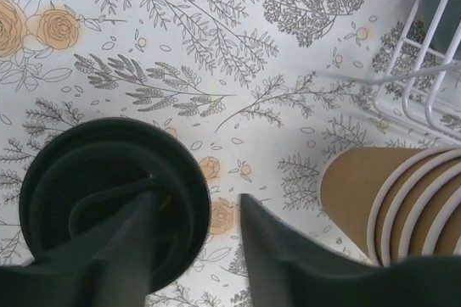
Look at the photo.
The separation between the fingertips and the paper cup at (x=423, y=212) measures 4 inches.
